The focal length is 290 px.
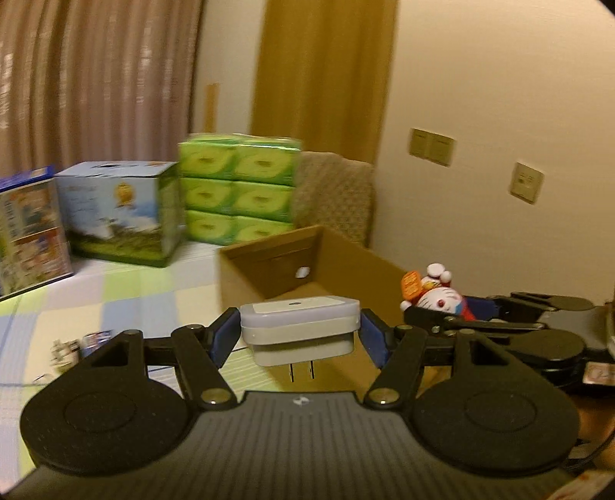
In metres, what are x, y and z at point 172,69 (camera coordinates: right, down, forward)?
(-0.662, -0.902, 1.176)

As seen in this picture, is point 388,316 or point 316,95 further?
point 316,95

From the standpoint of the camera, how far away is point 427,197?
2.840 ft

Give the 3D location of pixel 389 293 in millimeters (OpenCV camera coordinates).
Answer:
(143, 81, 441)

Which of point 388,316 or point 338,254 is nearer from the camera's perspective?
point 388,316

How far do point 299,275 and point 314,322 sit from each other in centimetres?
42.3

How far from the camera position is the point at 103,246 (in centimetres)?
52.4

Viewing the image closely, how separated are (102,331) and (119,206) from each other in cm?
24.7

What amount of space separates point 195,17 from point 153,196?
1.224 meters

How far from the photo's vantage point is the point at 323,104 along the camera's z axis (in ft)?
2.623

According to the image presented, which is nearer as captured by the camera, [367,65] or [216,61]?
[367,65]

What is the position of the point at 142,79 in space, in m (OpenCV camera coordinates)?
(-0.776, -0.802, 1.080)

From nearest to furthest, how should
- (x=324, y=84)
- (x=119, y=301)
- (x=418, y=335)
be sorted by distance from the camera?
(x=418, y=335) → (x=119, y=301) → (x=324, y=84)

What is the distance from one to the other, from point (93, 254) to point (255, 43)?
67.5 centimetres

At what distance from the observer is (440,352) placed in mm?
85

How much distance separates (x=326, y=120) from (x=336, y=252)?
50.7 centimetres

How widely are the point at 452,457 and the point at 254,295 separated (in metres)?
0.307

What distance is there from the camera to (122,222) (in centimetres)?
50.3

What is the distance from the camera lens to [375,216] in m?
1.075

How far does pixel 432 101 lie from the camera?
766mm

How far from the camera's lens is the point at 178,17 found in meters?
1.035

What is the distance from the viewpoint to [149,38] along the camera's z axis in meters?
0.987

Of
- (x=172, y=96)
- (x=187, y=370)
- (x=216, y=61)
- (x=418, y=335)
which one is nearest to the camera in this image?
(x=187, y=370)
